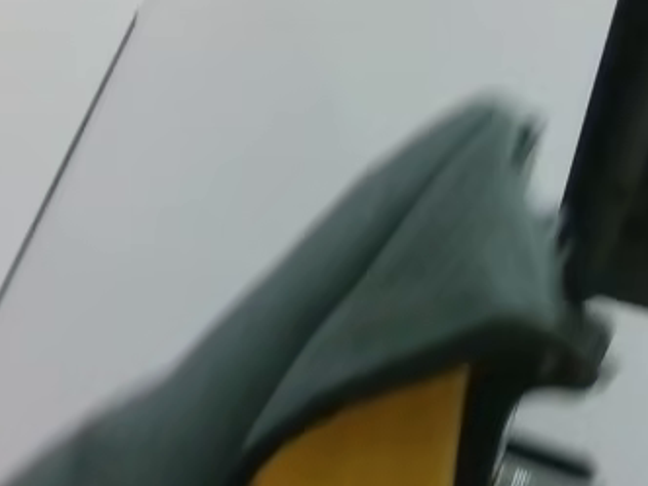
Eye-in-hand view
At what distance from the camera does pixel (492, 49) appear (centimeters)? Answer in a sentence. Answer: Relative to the camera, pixel (492, 49) sits at a depth of 98.9 centimeters.
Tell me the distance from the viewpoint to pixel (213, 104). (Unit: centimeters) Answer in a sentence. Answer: From where the picture was taken, pixel (213, 104) is about 95.3 centimeters away.
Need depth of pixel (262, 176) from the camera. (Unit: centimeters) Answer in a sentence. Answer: From where the picture was taken, pixel (262, 176) is about 93.3 centimeters away.
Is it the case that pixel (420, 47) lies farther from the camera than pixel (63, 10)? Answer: yep
